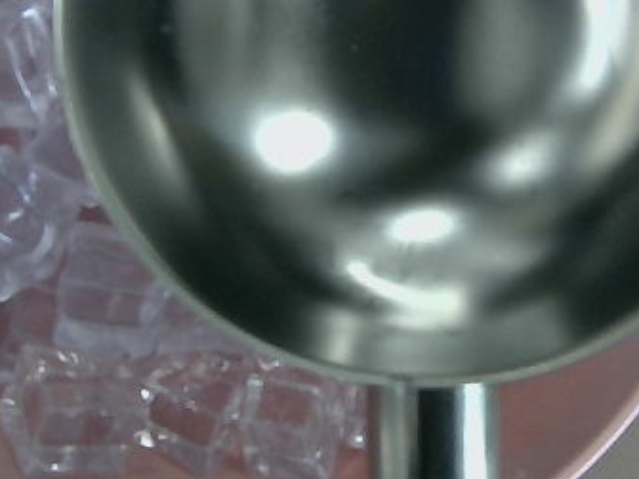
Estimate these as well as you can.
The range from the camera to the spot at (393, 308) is 4.8 in.
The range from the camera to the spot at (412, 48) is 4.8 in.
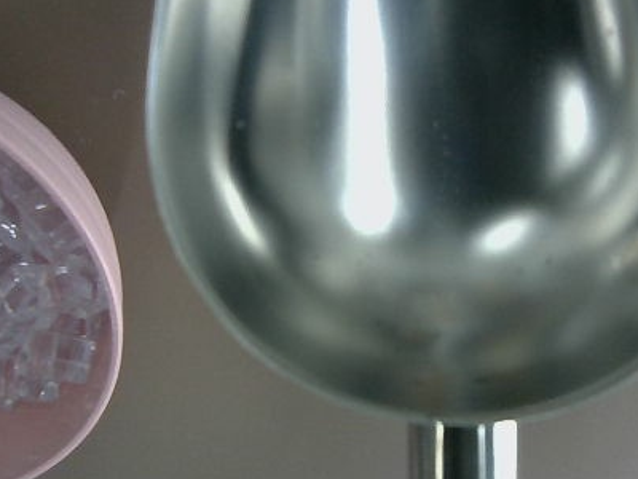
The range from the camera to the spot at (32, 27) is 13.1 in.
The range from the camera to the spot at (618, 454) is 18.4 in.
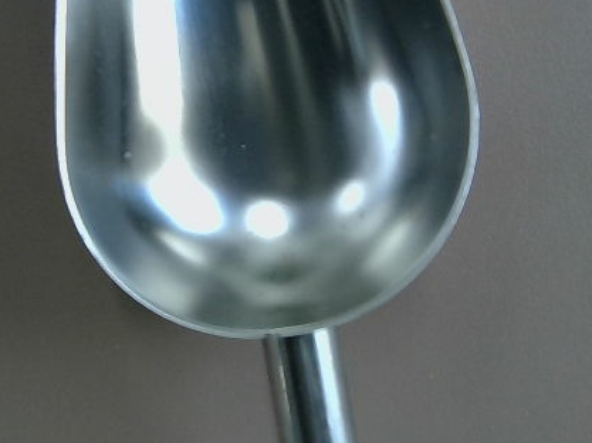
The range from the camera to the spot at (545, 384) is 8.1 in.
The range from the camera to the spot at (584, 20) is 7.3 in.
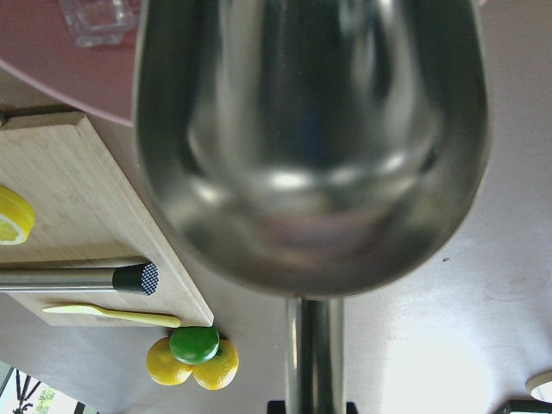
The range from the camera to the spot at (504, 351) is 21.5 in.
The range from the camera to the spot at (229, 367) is 21.9 in.
